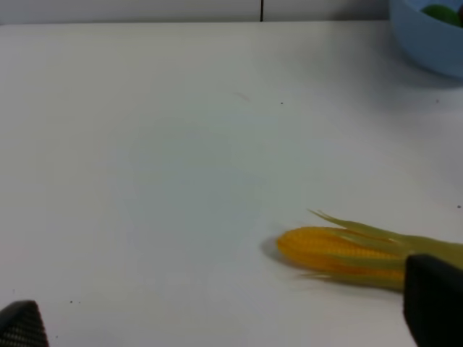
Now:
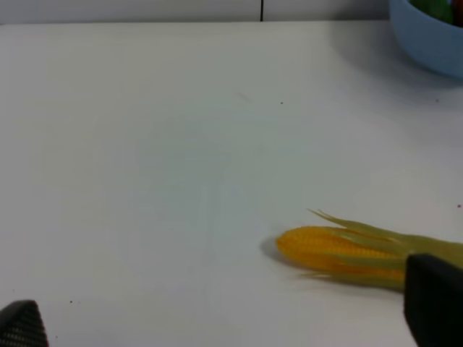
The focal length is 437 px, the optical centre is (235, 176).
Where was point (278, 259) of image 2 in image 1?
[278, 260]
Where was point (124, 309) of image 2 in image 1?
[125, 309]
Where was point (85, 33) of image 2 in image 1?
[86, 33]
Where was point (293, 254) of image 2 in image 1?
[293, 255]
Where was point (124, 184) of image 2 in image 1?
[125, 184]
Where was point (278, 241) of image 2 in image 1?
[279, 242]
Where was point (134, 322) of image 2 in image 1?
[135, 322]
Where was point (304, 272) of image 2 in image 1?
[304, 273]
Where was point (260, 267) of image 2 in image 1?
[260, 268]
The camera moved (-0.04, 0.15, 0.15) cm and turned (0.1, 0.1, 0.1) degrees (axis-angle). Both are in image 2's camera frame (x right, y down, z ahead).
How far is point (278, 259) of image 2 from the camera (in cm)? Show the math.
Same point in image 1: (278, 260)
Lens distortion: small
With the camera's turn undone = (278, 260) rotated by (-0.1, -0.1, -0.1) degrees = (277, 261)
Disparity in y = 261 - 259 = 2 px, too small to triangulate
Depth ~ 42.8 cm
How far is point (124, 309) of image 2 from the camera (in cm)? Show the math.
Same point in image 1: (125, 309)
Lens distortion: small
With the camera's turn undone = (125, 309) rotated by (-0.1, -0.1, -0.1) degrees = (124, 310)
Disparity in y = 310 - 309 = 1 px, too small to triangulate
Depth ~ 39.3 cm
